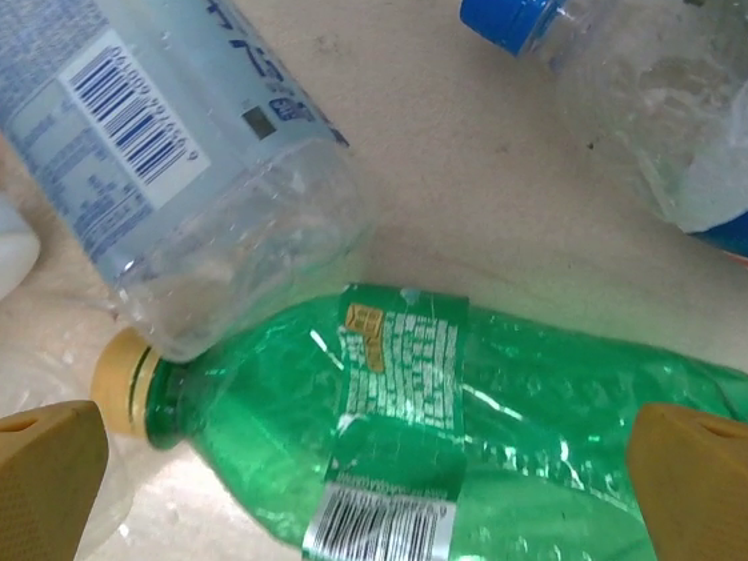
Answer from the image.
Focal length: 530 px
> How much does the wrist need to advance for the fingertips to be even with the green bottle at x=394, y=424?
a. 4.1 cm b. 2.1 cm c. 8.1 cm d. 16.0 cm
b. 2.1 cm
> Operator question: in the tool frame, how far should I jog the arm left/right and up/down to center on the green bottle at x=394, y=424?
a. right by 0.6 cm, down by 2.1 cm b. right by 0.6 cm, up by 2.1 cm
a. right by 0.6 cm, down by 2.1 cm
